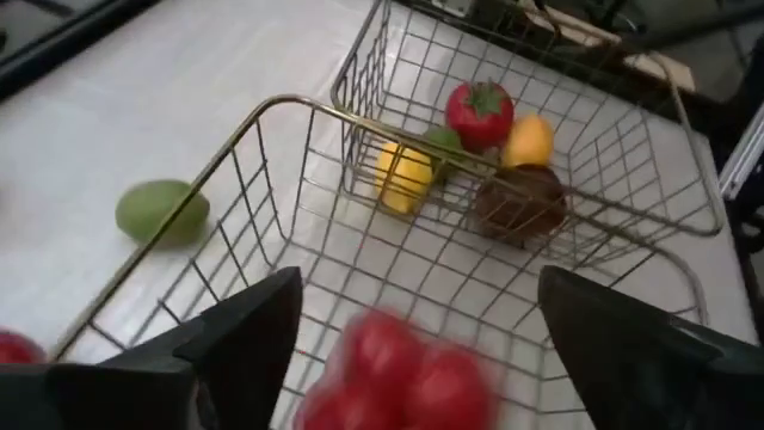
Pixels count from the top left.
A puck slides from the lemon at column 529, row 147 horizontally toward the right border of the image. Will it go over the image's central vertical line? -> no
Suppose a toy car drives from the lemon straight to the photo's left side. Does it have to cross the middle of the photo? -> yes
